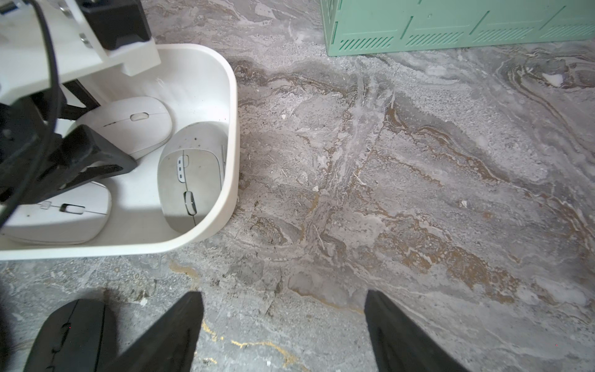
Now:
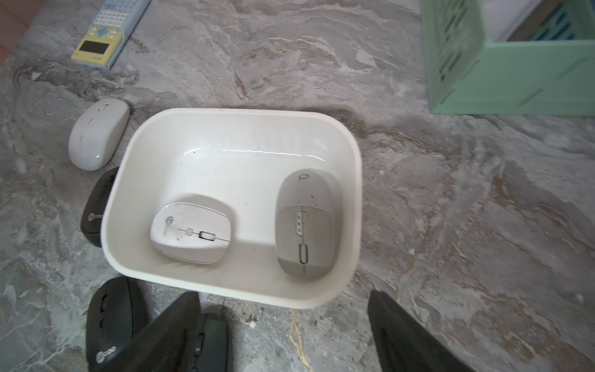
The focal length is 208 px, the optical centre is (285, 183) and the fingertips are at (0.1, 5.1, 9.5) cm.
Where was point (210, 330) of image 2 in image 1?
[79, 318]
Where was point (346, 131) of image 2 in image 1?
[221, 61]
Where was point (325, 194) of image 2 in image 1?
[211, 136]
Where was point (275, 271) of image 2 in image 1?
[165, 233]
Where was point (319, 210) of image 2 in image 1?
[202, 150]
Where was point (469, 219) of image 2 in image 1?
[368, 149]
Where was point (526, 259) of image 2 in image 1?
[418, 177]
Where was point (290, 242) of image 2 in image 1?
[174, 193]
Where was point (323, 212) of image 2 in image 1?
[207, 152]
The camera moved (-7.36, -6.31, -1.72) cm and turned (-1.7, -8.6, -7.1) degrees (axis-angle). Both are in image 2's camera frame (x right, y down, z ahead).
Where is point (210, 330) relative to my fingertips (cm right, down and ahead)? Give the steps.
In image 1: (79, 318)
Lens distortion: small
Without the rotation = (79, 318) rotated by (1.7, 8.6, 7.1) degrees = (124, 273)
Shift in x = 124 - 210 = -86 px
Pixels from centre = 124 - 285 = -161 px
Depth = (focal length * move right - pixels from centre * move ahead) / shift = (208 * (-7.36) - (-161) * (-1.72)) / (-86) = (-1530.88 - 276.92) / (-86) = -1807.8 / (-86) = 21.0 cm
Right of the camera ≈ -7.6 cm
Down from the camera ≈ 13.9 cm
Offset = (right, down, depth) - fingertips = (-7.6, 13.9, 21.0) - (0.1, 5.1, 9.5) = (-7.7, 8.8, 11.5) cm
If I closed now, would that point be between the fingertips? no
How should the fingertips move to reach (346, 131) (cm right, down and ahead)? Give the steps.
In image 1: (221, 61)
Lens distortion: small
Without the rotation = (221, 61) rotated by (1.7, 8.6, 7.1) degrees = (269, 51)
Shift in y = 51 - 131 = -80 px
Pixels from centre = 51 - 183 = -132 px
Depth = (focal length * move down - pixels from centre * move ahead) / shift = (208 * (-6.31) - (-132) * (-1.72)) / (-80) = (-1312.48 - 227.04) / (-80) = -1539.52 / (-80) = 19.2 cm
Right of the camera ≈ 5.6 cm
Down from the camera ≈ -4.5 cm
Offset = (right, down, depth) - fingertips = (5.6, -4.5, 19.2) - (0.1, 5.1, 9.5) = (5.5, -9.6, 9.7) cm
If I closed now, would that point be between the fingertips? no
